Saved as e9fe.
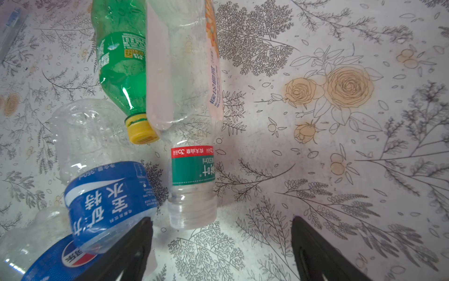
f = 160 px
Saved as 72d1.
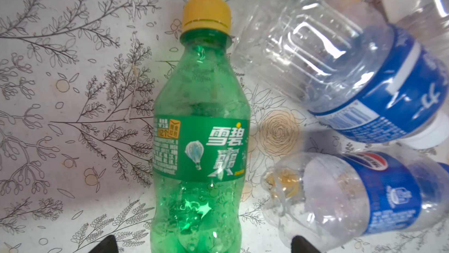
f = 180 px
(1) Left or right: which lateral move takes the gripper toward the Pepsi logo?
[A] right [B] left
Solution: [A] right
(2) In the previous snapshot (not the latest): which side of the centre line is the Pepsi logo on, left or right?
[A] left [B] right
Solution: [A] left
